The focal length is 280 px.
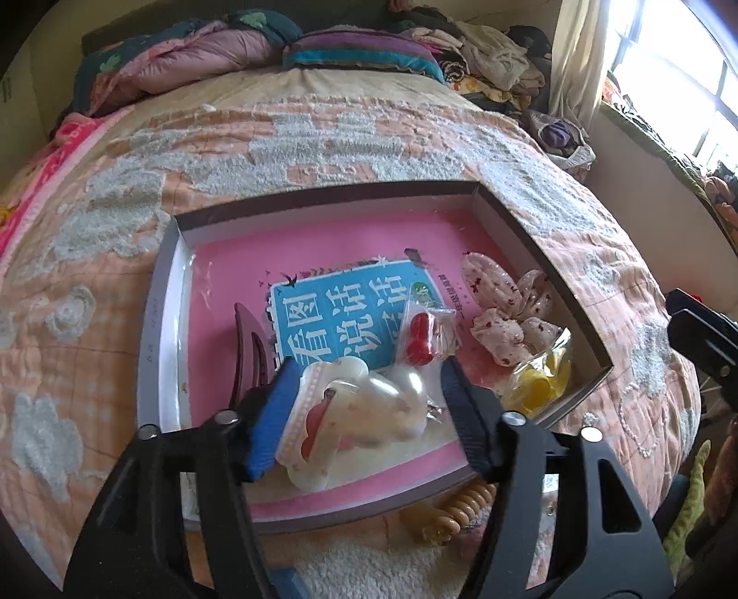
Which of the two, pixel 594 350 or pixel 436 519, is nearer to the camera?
pixel 436 519

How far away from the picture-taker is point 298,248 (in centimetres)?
22.9

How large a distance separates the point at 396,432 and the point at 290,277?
138 mm

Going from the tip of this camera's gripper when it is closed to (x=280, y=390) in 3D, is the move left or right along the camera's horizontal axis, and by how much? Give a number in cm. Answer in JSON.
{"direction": "left", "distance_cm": 3.1}

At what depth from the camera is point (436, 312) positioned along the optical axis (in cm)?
19.0

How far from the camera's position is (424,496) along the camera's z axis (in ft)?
0.338

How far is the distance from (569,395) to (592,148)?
69.40 inches

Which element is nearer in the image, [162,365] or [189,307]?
[162,365]

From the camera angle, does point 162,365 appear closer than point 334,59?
Yes

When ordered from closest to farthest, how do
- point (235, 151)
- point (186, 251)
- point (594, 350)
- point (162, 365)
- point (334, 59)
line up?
point (162, 365), point (594, 350), point (186, 251), point (235, 151), point (334, 59)

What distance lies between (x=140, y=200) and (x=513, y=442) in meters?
0.399

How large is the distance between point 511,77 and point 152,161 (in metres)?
1.660

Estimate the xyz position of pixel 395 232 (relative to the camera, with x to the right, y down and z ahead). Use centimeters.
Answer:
(2.5, -5.5, 25.3)

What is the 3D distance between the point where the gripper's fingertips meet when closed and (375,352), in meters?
0.051

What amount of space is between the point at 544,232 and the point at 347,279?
255 mm

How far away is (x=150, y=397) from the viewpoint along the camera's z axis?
11.7cm

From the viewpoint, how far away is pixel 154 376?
12.8 cm

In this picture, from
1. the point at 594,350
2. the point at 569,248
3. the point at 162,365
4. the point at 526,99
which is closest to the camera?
the point at 162,365

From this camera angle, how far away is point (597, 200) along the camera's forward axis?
0.407 metres

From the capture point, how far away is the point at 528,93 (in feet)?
3.812

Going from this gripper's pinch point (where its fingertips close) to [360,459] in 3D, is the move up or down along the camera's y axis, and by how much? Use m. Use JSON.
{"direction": "down", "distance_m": 0.058}

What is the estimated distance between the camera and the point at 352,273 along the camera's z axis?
0.217 m

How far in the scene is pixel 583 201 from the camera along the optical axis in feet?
1.258

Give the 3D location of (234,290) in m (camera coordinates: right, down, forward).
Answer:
(-0.101, -0.002, 0.198)

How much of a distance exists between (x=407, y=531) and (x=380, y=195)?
0.261 m

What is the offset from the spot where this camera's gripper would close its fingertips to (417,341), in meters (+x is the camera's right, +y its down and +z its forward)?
(0.030, -0.006, 0.037)

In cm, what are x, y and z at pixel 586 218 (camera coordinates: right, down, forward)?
(34.4, -11.8, 33.9)
